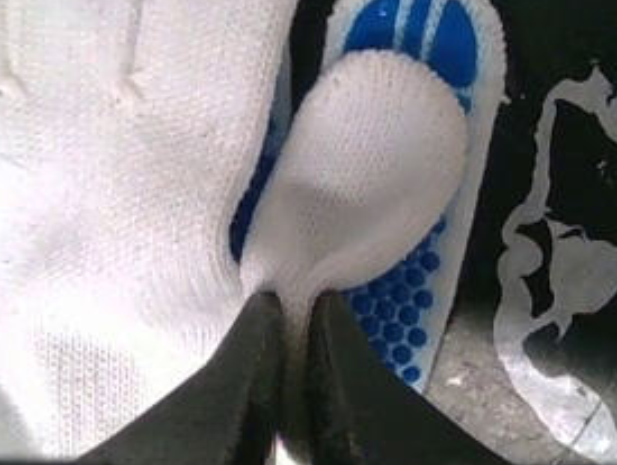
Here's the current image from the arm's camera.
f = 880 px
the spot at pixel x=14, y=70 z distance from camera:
17.0 cm
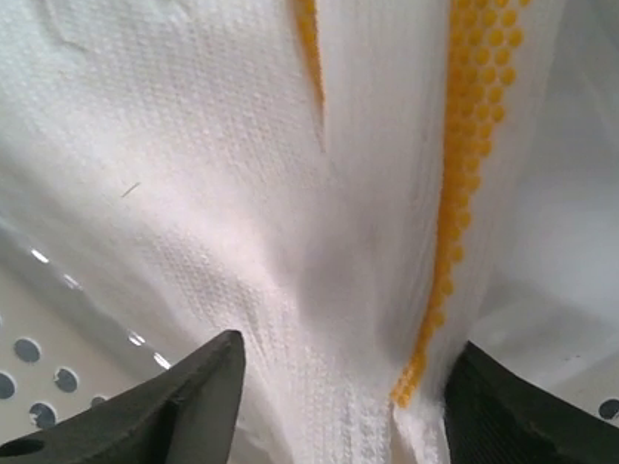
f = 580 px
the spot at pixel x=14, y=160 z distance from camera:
16.7 cm
